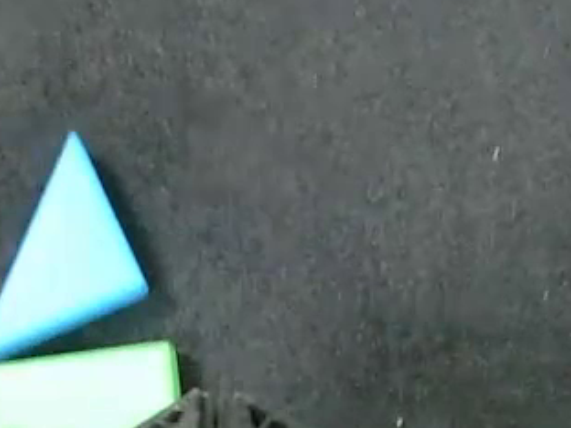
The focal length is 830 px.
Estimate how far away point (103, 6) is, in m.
0.18
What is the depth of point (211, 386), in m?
0.17
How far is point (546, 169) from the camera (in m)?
0.17
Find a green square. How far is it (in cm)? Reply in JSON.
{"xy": [57, 408], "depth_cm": 15.8}
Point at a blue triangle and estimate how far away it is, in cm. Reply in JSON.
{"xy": [72, 275], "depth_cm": 16.2}
